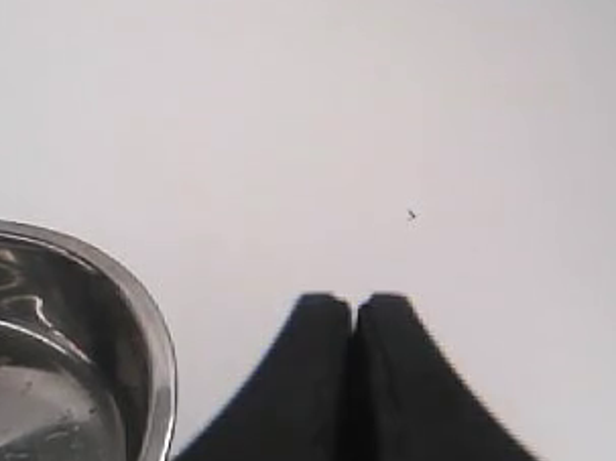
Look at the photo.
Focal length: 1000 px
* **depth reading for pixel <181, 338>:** 39.1 centimetres
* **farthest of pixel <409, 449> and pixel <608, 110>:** Pixel <608, 110>
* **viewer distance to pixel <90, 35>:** 59.9 centimetres
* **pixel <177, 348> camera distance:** 38.8 centimetres
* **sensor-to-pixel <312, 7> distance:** 60.1 centimetres
